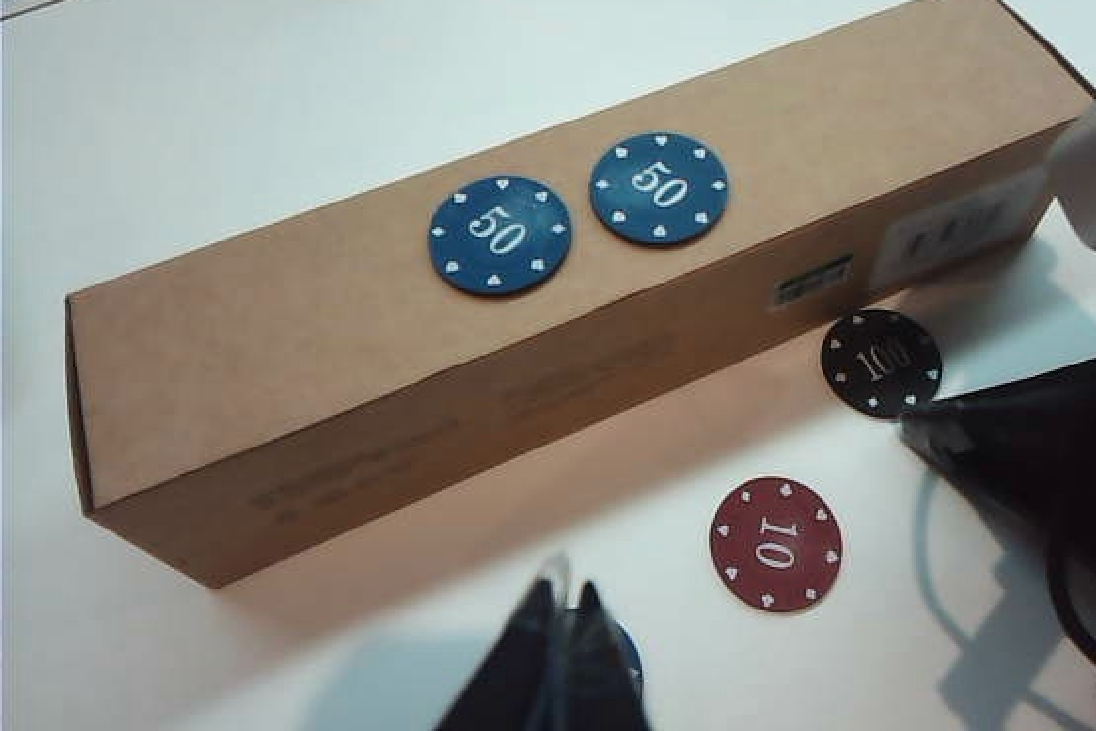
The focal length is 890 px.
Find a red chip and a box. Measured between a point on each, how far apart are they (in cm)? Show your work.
Red chip: pixel (775, 532), depth ~ 26.5 cm
Box: pixel (283, 384), depth ~ 22.1 cm
Difference in the image plane ~ 13.7 cm
Depth difference = 26.5 - 22.1 = 4.4 cm
Total distance = sqrt(difference in the image plane**2 + depth difference**2) = sqrt(13.7**2 + 4.4**2) = 14.4 cm
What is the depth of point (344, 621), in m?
0.255
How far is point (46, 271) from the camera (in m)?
0.318
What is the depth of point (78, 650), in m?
0.252
